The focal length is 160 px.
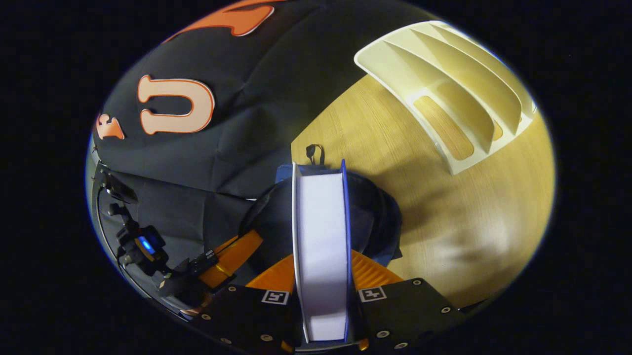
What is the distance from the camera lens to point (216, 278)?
0.464 feet

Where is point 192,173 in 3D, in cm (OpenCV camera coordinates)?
(-56.3, -3.9, 55.6)

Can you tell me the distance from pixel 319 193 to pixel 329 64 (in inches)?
18.10

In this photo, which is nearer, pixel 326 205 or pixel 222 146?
pixel 326 205

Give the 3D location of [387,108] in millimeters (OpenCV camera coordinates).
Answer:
(180, -208, 335)

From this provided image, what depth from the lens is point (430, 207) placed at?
0.24 meters

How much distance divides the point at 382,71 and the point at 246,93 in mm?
389

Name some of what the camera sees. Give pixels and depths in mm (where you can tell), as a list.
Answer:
- wooden table [469,222]
- book [321,236]: 112 mm
- cream bookshelf [454,93]

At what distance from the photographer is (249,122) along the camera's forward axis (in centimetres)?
49.5

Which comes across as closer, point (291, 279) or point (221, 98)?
point (291, 279)

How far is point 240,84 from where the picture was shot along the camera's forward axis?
34.2 cm

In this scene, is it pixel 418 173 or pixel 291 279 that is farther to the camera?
pixel 418 173

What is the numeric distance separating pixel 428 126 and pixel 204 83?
582 millimetres

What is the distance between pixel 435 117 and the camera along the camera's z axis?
226 millimetres

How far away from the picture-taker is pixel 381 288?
67 mm

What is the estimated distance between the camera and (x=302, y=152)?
23.52 inches

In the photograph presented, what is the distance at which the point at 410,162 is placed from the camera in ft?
0.93

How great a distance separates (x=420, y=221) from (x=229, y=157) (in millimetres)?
684
